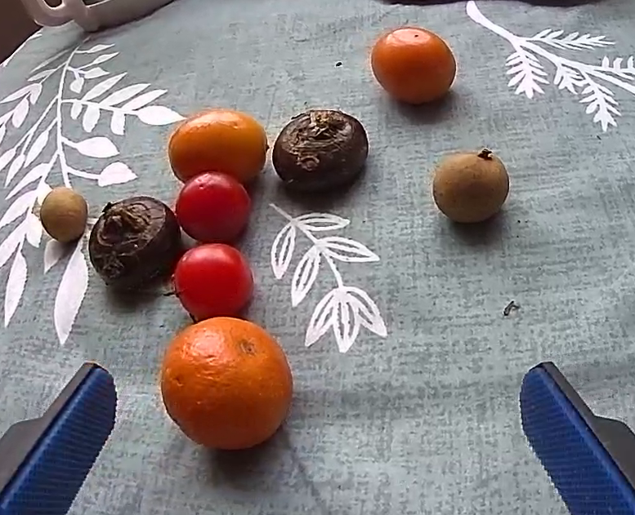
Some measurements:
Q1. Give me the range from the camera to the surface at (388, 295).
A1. Somewhere near 17 cm.

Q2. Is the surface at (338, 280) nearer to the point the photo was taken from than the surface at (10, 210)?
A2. Yep.

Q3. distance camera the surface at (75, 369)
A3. About 18 cm.

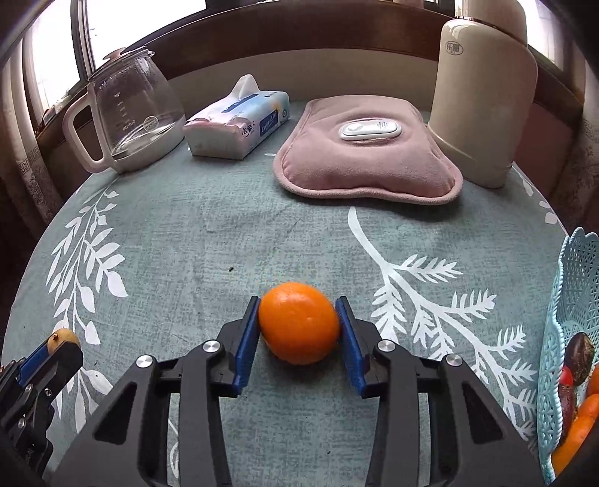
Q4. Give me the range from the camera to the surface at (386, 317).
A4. Somewhere near 12 cm.

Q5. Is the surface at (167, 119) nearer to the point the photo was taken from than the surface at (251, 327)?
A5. Nope.

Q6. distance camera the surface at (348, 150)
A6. About 18 cm.

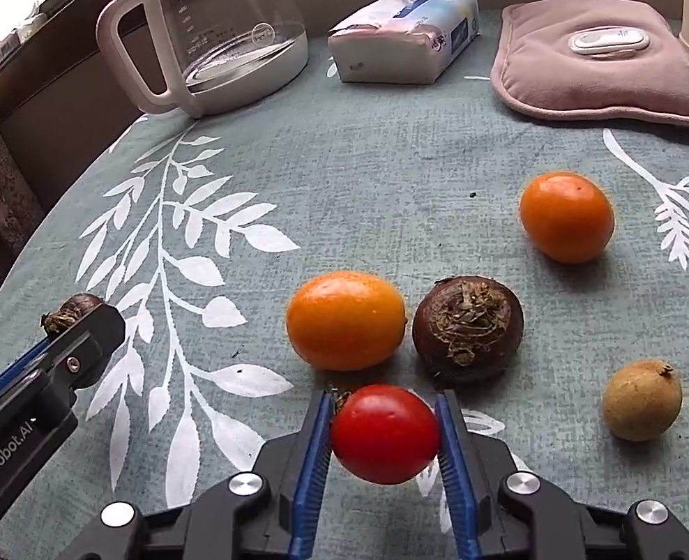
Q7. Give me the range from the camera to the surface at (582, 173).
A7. Somewhere near 20 cm.

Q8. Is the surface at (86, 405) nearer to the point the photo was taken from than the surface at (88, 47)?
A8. Yep.

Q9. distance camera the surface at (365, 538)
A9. About 12 cm.

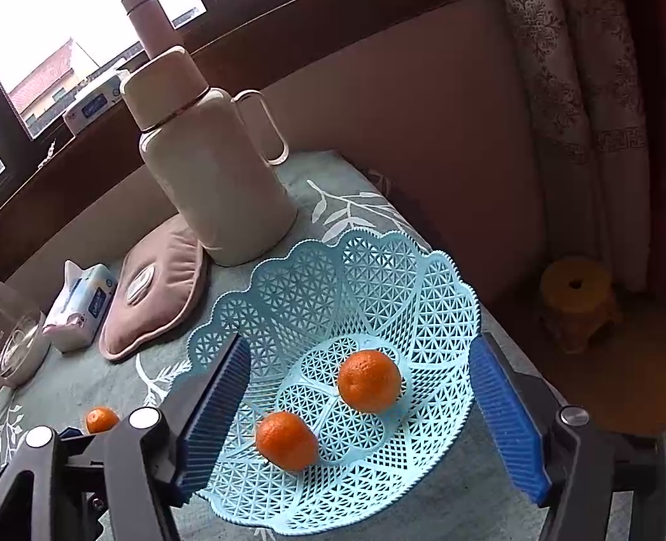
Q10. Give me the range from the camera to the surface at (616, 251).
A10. Somewhere near 79 cm.

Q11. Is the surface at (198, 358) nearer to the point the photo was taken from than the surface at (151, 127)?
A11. Yep.

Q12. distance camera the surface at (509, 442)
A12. About 8 cm.

